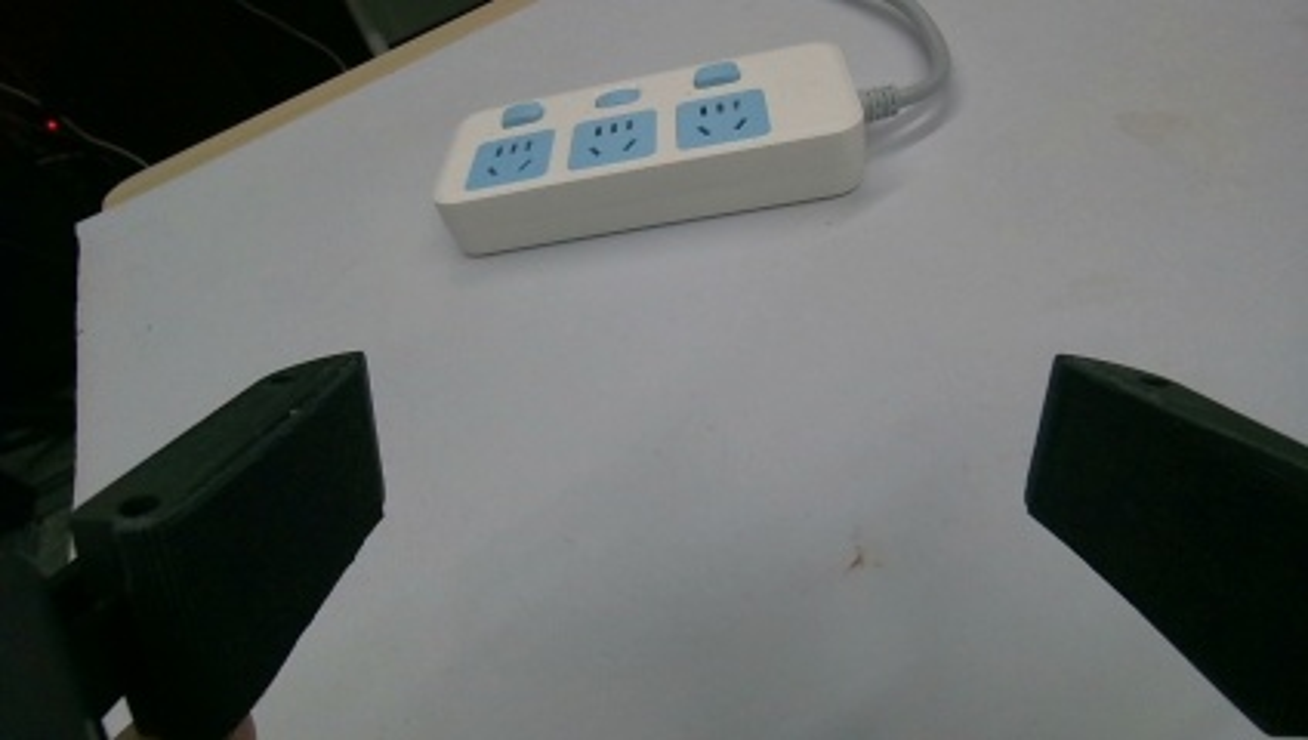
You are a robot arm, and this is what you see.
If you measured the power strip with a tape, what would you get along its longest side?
Approximately 6.4 inches

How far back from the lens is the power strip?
Approximately 9.6 inches

